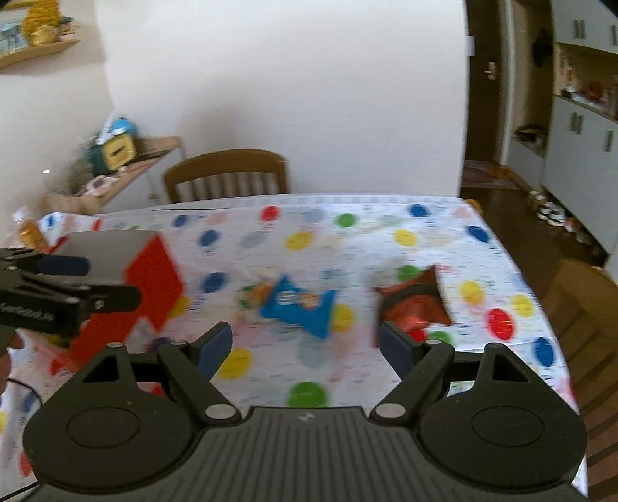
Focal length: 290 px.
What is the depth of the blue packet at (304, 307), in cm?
34.0
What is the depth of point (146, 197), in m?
0.943
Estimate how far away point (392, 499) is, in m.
0.032
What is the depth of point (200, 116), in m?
1.085
